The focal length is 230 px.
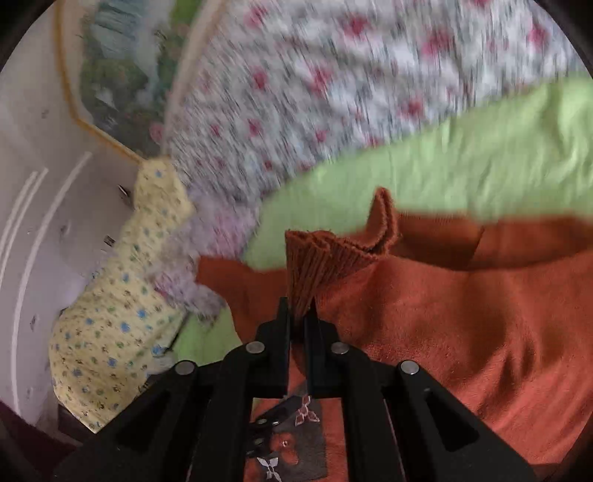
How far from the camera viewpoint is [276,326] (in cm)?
9.1

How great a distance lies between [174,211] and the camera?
70.7cm

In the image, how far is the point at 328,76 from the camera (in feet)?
0.887

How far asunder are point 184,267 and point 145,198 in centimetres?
40.3

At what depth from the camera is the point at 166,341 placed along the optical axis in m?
0.597

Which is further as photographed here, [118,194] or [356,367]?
[118,194]

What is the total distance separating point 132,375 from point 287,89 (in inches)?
33.71

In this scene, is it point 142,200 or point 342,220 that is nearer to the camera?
point 342,220

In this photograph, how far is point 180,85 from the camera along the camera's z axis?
1.941ft

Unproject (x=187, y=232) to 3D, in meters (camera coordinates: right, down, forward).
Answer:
(-0.338, -0.039, 0.666)

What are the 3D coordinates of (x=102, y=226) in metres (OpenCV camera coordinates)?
(-2.595, -0.245, 2.275)

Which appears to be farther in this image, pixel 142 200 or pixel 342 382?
pixel 142 200

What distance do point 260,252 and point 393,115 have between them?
43.8cm

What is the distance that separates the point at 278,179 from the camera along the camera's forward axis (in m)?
0.556

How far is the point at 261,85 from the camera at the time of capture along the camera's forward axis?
318 millimetres

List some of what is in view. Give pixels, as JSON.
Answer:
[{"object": "white wall", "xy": [37, 185]}]

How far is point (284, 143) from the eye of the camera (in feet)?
1.452

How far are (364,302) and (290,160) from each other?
0.407 metres
